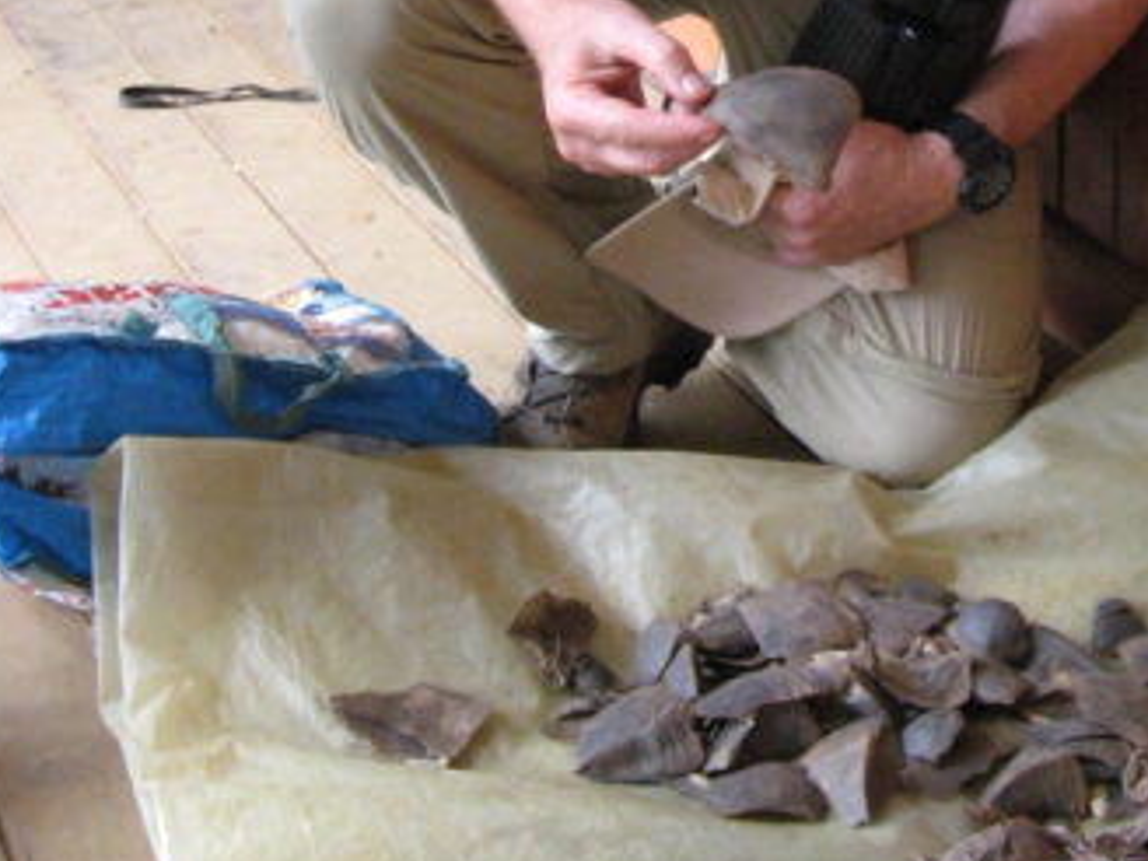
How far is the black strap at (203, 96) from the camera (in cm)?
355.5
